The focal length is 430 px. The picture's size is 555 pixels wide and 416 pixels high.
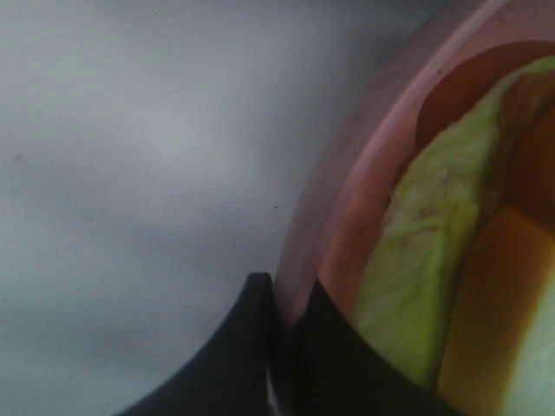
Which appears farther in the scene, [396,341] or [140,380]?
[140,380]

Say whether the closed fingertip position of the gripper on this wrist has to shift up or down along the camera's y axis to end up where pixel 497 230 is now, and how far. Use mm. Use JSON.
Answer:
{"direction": "up", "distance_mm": 22}

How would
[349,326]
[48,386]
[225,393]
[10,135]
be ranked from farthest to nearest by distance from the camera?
[48,386], [10,135], [349,326], [225,393]

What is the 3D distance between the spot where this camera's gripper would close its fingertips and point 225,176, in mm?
107

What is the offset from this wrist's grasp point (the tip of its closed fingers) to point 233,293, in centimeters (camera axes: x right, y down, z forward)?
(-2.4, 2.5, 12.0)

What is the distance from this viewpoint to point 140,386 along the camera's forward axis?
0.773 feet

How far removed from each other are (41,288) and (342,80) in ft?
0.577

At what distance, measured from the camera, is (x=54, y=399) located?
0.716 feet

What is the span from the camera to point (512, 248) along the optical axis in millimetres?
96

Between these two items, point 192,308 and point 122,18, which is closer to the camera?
point 122,18

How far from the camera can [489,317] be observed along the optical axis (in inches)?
3.86

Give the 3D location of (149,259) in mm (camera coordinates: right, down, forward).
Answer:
(-63, 34, 215)

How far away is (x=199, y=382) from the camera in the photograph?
68mm

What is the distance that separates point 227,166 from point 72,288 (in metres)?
0.092

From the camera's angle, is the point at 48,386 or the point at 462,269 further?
the point at 48,386

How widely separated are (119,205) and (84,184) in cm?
1.8

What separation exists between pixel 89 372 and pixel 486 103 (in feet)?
0.716

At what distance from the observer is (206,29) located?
0.193m

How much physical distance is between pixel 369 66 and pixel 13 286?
7.87 inches

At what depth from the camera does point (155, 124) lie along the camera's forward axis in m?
0.197

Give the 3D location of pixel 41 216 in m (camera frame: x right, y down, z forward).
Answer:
(-0.103, 0.011, 0.190)

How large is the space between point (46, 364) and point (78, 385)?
0.068 feet

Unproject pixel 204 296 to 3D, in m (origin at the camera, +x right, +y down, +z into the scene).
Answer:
(-0.039, 0.057, 0.234)

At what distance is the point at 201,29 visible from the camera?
0.631 ft

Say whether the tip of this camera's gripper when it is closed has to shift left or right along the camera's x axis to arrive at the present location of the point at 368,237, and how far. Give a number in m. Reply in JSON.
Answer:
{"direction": "right", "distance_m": 0.022}

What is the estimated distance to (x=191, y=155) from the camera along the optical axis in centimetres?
20.7

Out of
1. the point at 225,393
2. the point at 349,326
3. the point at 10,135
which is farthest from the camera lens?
the point at 10,135
